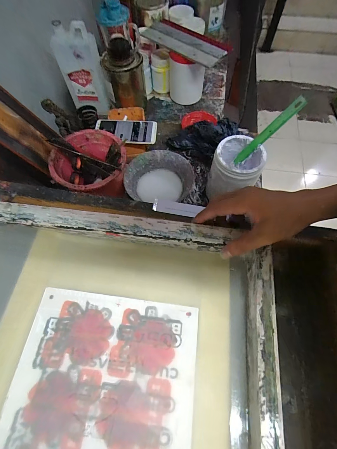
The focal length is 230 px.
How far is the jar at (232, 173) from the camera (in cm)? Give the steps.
Edges: (262, 145), (208, 200)
Physical size across the view ≈ 17.1 cm
Apparent size = √((262 - 208)² + (200 - 145)²) = 77 px
Depth = focal length · physical size / apparent size = 230 · 17.1 / 77 = 51.1 cm
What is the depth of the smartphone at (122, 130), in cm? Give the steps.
Edges: (94, 128), (157, 131)
Physical size across the view ≈ 15.9 cm
Apparent size = √((157 - 94)² + (131 - 128)²) = 63 px
Depth = focal length · physical size / apparent size = 230 · 15.9 / 63 = 58.0 cm
